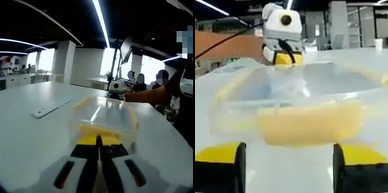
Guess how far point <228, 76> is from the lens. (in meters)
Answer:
0.77 m
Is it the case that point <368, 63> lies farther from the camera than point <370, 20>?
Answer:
no
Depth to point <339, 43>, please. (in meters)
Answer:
5.67 m
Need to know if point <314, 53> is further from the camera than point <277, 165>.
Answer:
yes
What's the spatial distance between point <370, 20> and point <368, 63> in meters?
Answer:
5.55 m
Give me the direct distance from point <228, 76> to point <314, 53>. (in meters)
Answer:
0.87 m
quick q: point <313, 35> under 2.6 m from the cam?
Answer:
no
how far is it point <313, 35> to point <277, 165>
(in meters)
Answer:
5.89 m
